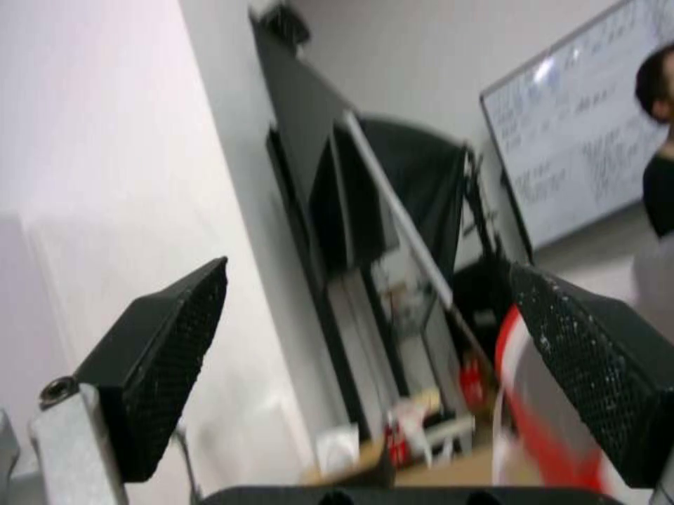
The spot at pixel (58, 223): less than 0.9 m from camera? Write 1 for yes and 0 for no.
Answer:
0
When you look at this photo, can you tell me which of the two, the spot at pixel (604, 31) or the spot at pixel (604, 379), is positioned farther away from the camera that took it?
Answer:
the spot at pixel (604, 31)
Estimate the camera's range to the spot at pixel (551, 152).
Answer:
2.12 m
